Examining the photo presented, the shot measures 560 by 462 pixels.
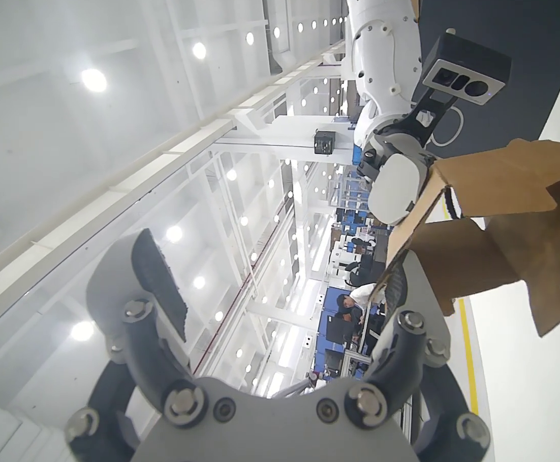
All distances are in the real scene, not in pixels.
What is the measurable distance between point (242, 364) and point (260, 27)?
45.598 ft

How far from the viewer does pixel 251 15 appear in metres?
9.013

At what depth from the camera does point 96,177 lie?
6253 millimetres

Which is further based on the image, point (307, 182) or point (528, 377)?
point (307, 182)

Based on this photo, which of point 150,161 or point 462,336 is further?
point 150,161

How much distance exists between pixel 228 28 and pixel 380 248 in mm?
9080

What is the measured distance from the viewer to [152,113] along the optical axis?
724.4cm

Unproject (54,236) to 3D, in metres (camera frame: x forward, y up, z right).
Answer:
(4.953, -0.100, -4.823)

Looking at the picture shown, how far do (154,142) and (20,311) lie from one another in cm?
555.4

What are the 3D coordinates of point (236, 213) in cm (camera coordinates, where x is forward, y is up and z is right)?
(979.3, 70.8, -173.7)

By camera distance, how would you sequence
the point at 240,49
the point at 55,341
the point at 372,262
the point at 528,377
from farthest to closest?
the point at 240,49, the point at 55,341, the point at 372,262, the point at 528,377

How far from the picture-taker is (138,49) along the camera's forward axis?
658.7 cm

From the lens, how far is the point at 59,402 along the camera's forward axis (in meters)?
5.842

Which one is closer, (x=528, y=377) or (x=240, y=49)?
(x=528, y=377)

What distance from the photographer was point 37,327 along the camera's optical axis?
17.972 feet

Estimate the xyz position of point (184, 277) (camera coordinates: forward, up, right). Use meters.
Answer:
(8.736, -1.683, -3.466)

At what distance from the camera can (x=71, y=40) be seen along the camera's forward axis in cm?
526.2

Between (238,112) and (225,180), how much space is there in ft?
7.464

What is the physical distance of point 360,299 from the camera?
3.274m

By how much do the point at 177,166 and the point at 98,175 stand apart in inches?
80.44

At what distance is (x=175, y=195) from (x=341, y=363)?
7.017 m

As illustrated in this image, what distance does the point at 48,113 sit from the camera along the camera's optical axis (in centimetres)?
519.7

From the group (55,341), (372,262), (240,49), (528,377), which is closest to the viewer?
(528,377)
